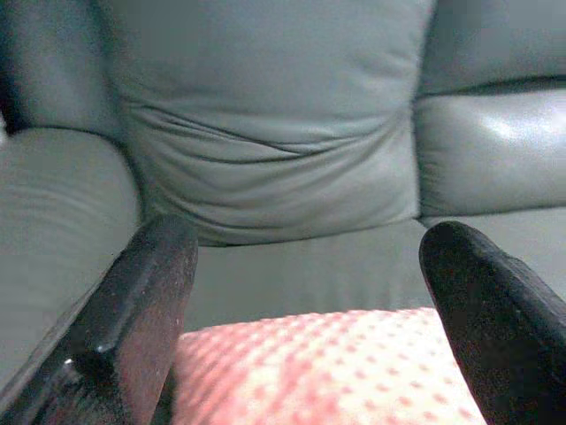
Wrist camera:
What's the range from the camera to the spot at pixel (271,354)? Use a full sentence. The spot at pixel (271,354) lies at roughly 33.3 centimetres from the camera.
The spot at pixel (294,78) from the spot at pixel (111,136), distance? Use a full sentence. A string stretched from the spot at pixel (294,78) to the spot at pixel (111,136) would measure 31.9 centimetres.
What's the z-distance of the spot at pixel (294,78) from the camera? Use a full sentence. The range from the camera to the spot at pixel (294,78) is 52.9 centimetres.
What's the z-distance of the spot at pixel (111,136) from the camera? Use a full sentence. The camera's distance to the spot at pixel (111,136) comes out to 59.6 centimetres.
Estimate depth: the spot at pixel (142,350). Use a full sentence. Judging by eye, the spot at pixel (142,350) is 6.5 centimetres from the camera.
